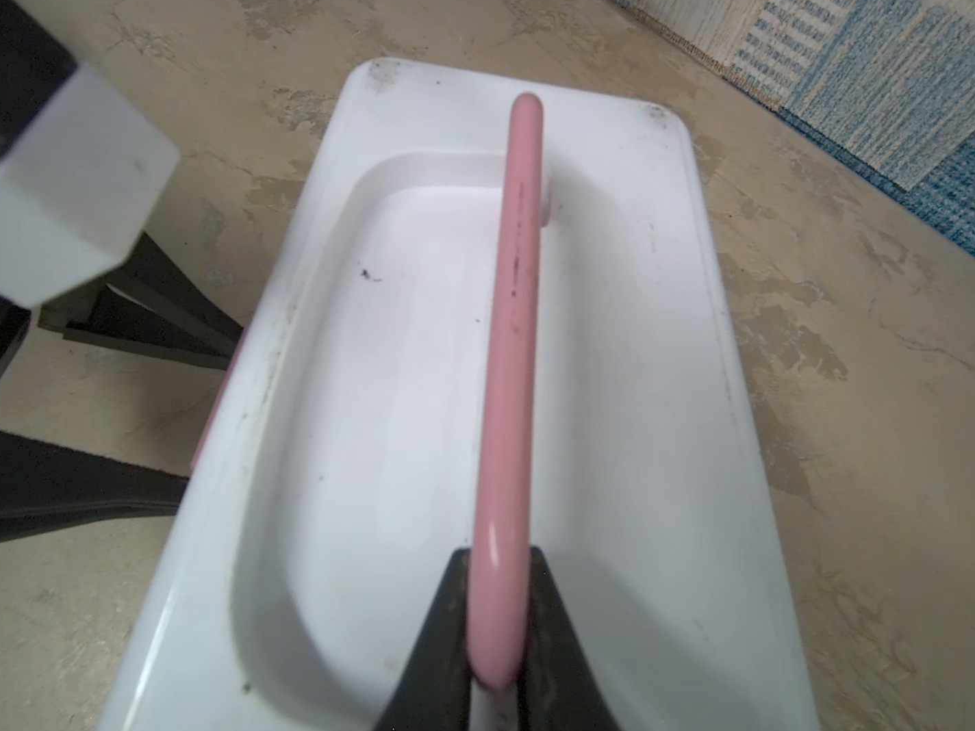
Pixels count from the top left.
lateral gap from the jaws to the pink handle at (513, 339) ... Right 0.004 m.
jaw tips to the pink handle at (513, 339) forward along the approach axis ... 0.012 m.
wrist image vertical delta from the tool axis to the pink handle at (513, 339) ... Up 0.046 m.
